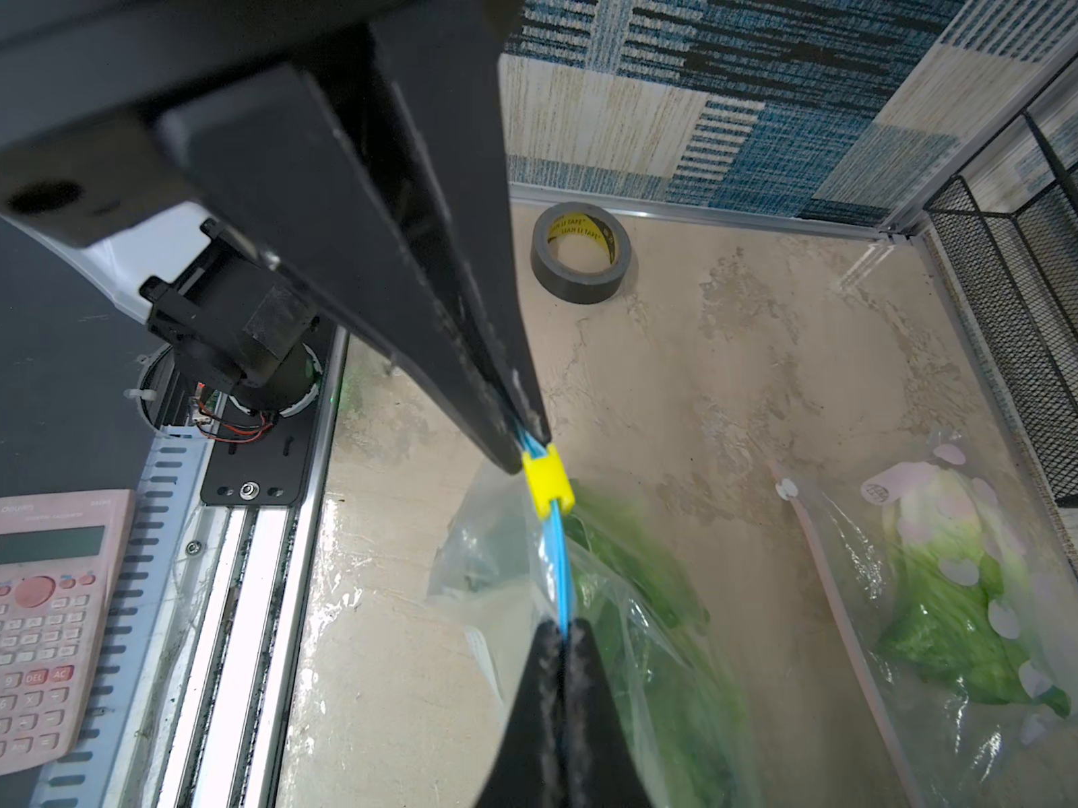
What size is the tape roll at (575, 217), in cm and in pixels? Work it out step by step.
Actual size ~ 11.1 cm
Edge pixels: (578, 303), (584, 203)
Size in the image = sqrt((584 - 578)**2 + (303 - 203)**2) = 100 px
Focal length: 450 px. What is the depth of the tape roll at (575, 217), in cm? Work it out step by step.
Distance = focal length * actual size / size in the image = 450 * 11.1 / 100 = 50.0 cm
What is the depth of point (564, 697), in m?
0.078
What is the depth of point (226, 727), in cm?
30.3
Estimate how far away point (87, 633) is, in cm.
29.6
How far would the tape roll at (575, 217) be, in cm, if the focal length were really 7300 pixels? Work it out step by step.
Distance = focal length * actual size / size in the image = 7300 * 11.1 / 100 = 810.3 cm
